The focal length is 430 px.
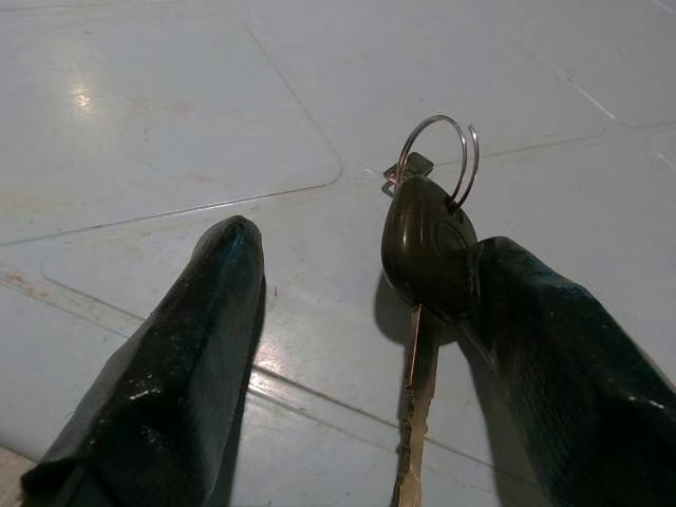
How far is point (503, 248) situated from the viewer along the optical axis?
0.311 feet

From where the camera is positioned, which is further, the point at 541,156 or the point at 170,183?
the point at 541,156

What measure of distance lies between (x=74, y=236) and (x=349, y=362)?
7.7 centimetres

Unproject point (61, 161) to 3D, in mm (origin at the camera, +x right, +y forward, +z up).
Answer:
(-80, 123, 26)

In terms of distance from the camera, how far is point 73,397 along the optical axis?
0.09 m

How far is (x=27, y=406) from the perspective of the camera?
8.4 cm

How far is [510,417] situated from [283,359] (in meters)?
0.05

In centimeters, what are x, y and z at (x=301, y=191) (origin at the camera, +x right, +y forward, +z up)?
(-1.1, 12.7, 1.7)

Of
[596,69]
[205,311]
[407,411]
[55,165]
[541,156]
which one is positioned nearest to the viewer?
[205,311]

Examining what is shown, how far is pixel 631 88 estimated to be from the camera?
18.5 centimetres

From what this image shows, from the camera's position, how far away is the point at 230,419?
78mm

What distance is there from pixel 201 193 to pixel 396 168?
6.0 cm

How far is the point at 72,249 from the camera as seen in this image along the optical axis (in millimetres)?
107

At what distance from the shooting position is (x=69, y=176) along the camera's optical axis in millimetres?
120

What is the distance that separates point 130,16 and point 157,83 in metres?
0.05

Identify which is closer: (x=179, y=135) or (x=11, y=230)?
(x=11, y=230)

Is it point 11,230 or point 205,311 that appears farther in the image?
point 11,230

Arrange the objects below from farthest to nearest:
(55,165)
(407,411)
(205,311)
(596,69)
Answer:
(596,69) > (55,165) > (407,411) > (205,311)

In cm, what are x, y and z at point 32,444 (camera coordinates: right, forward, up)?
(-5.7, 7.9, -3.6)

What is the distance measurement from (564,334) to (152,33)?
0.18 metres

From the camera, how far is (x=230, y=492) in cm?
8.0

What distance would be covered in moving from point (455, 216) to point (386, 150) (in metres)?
0.04

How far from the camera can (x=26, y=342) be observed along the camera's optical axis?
0.09m
